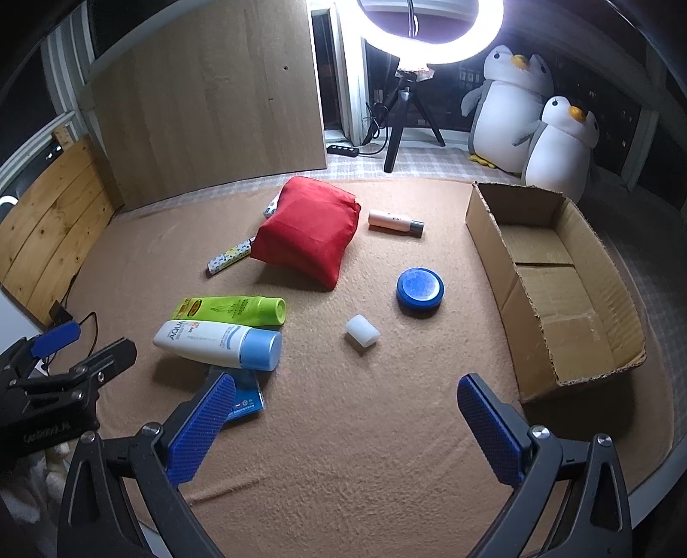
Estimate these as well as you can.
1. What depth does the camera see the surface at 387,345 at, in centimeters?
24.7 cm
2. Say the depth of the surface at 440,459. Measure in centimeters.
18.1 cm
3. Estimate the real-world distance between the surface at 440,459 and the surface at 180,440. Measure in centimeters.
19.8 cm
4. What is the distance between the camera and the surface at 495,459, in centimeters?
6.8 cm
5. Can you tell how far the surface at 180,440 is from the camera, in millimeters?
63 mm
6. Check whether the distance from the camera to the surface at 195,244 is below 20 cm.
No
